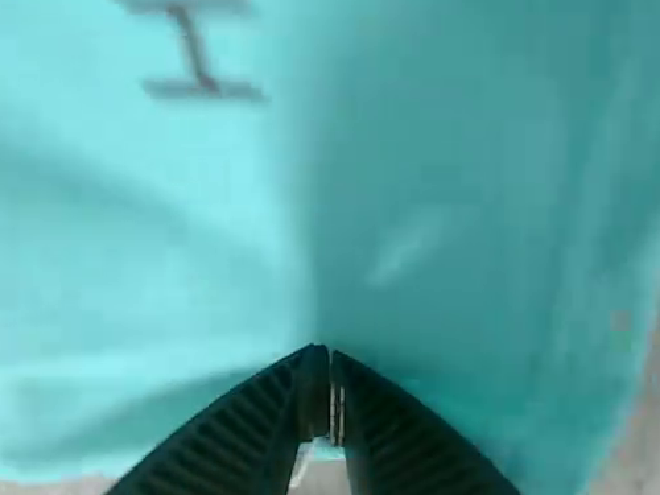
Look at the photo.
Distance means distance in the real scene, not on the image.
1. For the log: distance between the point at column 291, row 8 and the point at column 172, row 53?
0.021 m
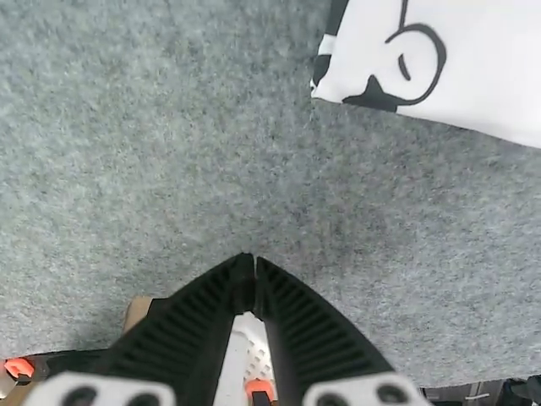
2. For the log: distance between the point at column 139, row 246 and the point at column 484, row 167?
0.191 m
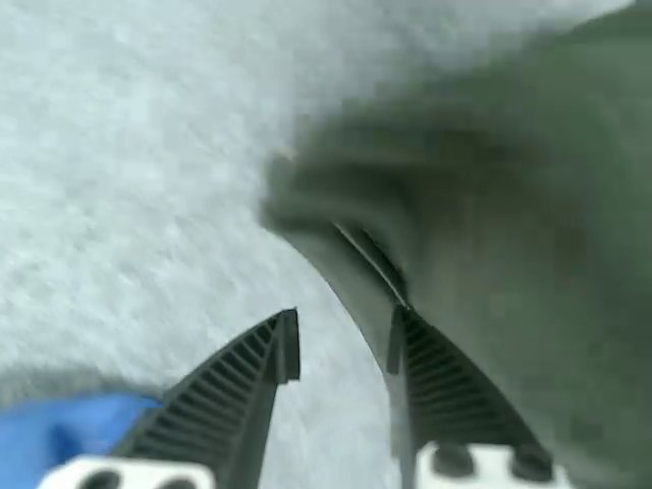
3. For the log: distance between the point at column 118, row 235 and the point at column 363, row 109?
0.123 m
